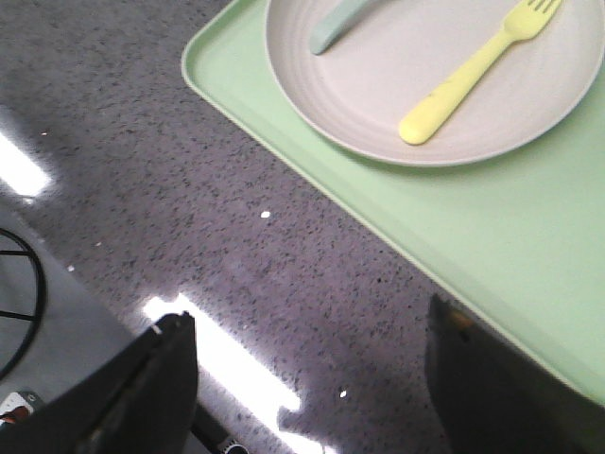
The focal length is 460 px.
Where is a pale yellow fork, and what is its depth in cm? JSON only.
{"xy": [527, 18], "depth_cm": 33.4}
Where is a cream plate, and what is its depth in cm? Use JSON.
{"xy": [354, 90], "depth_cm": 33.4}
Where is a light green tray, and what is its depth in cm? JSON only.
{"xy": [505, 229], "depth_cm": 29.0}
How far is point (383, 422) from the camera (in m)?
0.265
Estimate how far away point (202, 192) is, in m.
0.326
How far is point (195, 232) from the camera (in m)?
0.317
